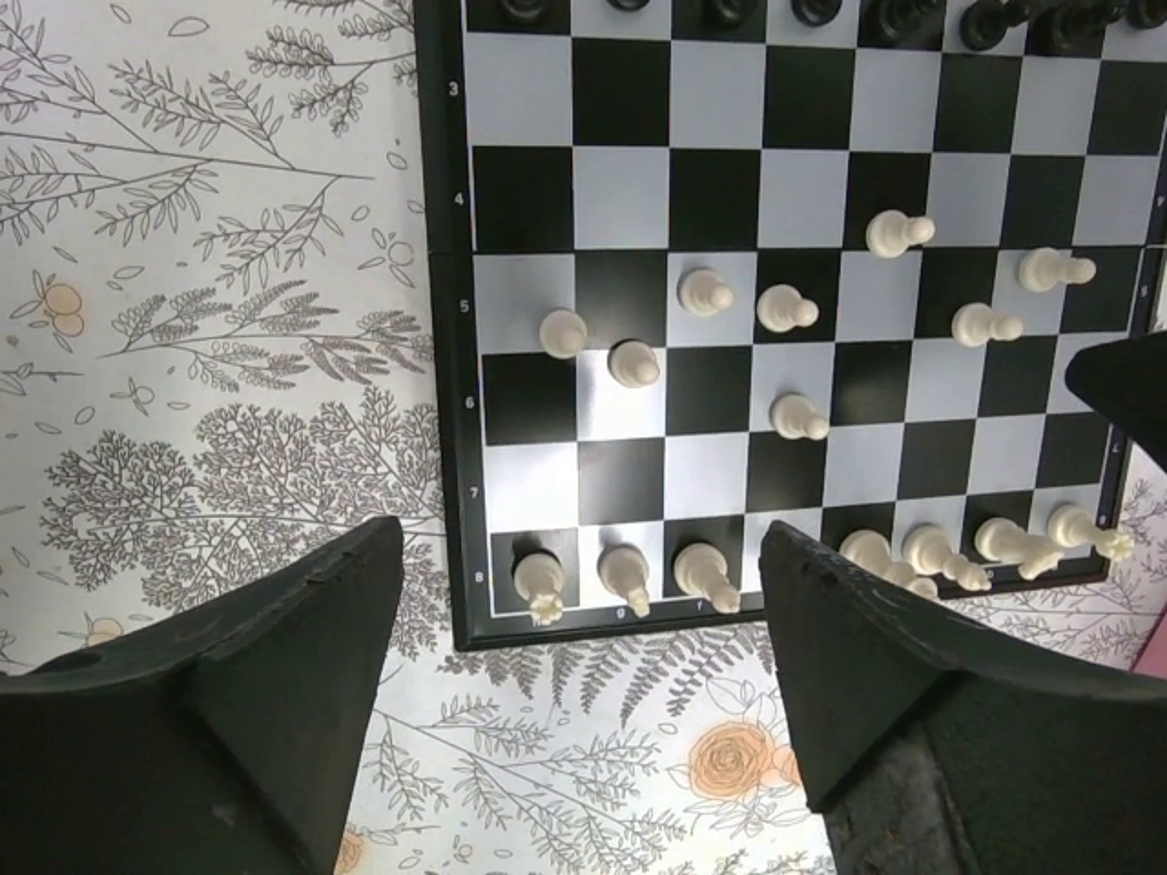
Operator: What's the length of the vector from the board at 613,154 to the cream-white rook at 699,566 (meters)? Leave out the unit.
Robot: 0.144
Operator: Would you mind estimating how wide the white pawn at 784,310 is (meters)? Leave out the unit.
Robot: 0.016
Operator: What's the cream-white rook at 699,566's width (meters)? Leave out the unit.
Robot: 0.017
